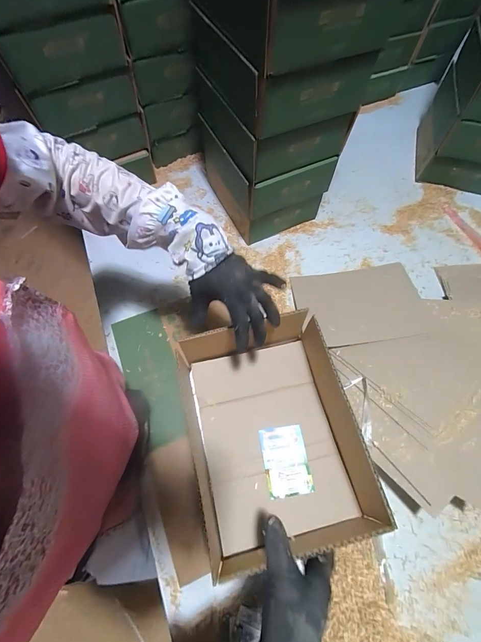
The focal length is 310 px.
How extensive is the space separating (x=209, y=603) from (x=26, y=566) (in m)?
0.356

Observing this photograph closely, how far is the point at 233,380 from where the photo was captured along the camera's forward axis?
0.472m

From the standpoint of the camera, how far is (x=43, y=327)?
230 millimetres

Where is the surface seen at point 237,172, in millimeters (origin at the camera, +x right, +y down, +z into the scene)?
(-6, -285, 568)

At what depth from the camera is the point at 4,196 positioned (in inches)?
10.61

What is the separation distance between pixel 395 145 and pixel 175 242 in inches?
34.57

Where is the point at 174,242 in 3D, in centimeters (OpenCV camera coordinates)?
(-7.5, -9.0, 33.9)

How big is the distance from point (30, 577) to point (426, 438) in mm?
512

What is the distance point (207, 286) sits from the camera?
0.352 meters

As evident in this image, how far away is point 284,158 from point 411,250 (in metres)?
0.402

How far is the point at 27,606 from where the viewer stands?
22.7cm

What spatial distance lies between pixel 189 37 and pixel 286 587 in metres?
0.821

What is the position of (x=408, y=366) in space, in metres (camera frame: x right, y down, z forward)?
(0.291, 0.077, 0.545)

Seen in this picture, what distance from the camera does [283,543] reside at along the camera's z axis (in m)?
0.316

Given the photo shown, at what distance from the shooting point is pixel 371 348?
57.5 centimetres

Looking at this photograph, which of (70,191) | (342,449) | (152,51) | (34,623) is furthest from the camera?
(152,51)

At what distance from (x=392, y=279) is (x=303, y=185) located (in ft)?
0.874

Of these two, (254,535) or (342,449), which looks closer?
(254,535)

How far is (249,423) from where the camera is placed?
45.3 centimetres

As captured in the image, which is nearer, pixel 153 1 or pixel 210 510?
pixel 210 510

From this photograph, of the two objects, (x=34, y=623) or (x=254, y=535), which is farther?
(x=254, y=535)

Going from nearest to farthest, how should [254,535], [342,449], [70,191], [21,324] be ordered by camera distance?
[21,324], [70,191], [254,535], [342,449]

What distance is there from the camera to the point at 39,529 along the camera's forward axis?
0.203 metres
